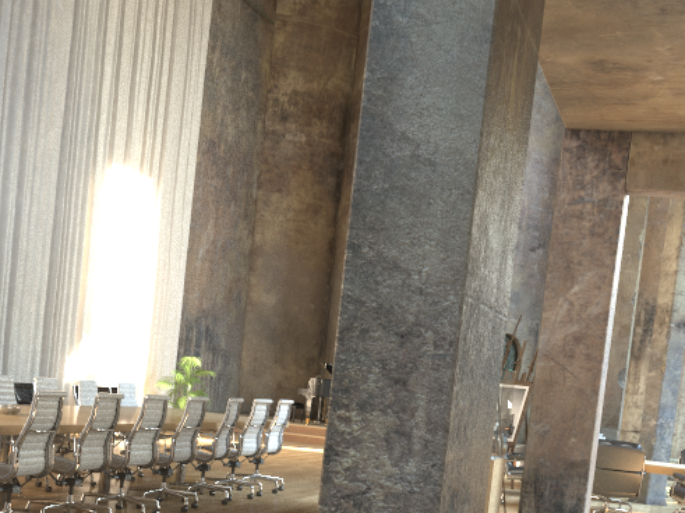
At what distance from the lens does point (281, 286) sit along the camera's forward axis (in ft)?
90.3

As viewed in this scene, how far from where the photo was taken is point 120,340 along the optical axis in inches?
820

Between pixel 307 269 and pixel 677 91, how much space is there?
17.9 metres

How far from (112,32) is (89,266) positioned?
3.70m

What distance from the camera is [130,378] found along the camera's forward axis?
70.1ft

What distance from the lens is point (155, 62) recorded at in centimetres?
2163

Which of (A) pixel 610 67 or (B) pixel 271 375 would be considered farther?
(B) pixel 271 375

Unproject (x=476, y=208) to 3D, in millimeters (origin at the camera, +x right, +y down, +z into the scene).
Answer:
(465, -159, 4442)

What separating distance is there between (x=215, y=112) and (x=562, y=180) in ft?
45.1

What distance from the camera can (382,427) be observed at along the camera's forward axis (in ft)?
14.4

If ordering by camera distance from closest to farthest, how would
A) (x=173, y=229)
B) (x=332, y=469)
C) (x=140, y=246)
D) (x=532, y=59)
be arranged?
(x=332, y=469) < (x=532, y=59) < (x=140, y=246) < (x=173, y=229)

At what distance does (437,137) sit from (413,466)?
1.16m

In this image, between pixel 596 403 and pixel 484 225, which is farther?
pixel 596 403

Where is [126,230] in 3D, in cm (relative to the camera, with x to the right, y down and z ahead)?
(-365, -43, 2085)

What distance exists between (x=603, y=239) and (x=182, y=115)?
12407mm

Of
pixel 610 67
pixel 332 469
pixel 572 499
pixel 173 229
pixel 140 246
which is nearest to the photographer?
pixel 332 469

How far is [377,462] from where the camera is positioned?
4.37 m

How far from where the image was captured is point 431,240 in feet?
14.5

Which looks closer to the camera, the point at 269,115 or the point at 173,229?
the point at 173,229

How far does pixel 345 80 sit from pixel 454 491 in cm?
2462

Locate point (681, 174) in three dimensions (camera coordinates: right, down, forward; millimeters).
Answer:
(3078, -702, 11779)

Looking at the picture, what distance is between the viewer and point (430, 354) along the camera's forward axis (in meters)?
4.37

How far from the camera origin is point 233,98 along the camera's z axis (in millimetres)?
25742
